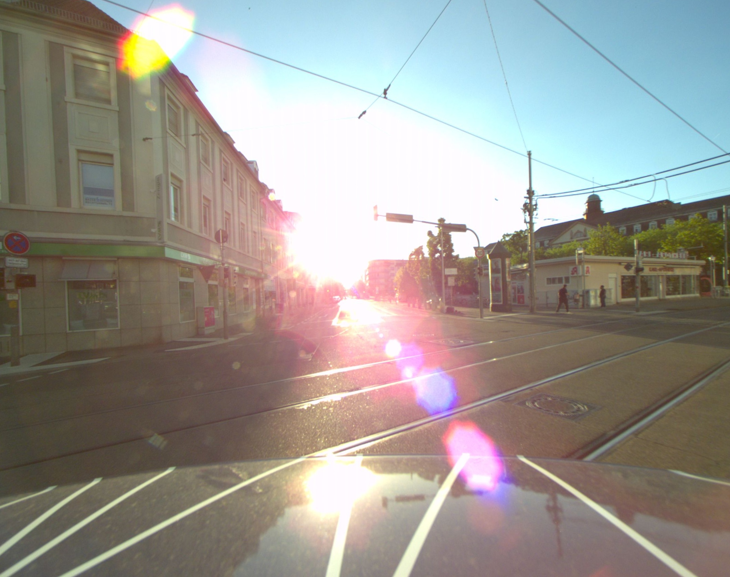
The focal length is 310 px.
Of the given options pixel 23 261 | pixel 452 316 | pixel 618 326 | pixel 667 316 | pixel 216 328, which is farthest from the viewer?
pixel 452 316

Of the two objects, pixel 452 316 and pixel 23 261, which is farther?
pixel 452 316

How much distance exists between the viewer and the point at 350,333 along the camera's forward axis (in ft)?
48.0

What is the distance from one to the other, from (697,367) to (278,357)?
9.84m

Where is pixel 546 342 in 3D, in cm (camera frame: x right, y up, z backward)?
(584, -174, -1015)

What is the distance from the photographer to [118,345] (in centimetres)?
1109

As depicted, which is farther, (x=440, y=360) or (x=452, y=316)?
(x=452, y=316)

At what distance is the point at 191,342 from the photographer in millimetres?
13458

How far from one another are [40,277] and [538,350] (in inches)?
624

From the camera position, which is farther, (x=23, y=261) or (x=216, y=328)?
(x=216, y=328)

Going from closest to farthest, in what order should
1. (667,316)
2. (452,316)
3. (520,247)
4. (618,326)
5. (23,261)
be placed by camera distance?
(23,261) < (618,326) < (667,316) < (452,316) < (520,247)

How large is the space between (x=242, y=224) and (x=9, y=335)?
1411 centimetres

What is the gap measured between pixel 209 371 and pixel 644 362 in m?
10.2

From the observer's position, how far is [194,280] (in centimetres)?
1447

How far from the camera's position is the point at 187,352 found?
10.8 metres

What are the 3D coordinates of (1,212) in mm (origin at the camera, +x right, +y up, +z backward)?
(-11636, 2425, -9896)

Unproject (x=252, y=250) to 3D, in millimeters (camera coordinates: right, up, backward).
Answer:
(-8675, 2918, -24115)

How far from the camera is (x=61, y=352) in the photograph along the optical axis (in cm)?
1037

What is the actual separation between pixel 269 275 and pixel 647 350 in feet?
84.7

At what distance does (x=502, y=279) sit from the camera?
920 inches

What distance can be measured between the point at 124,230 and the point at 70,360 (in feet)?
15.5

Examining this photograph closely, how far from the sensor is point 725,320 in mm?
16152

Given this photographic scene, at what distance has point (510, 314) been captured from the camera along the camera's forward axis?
76.6 feet
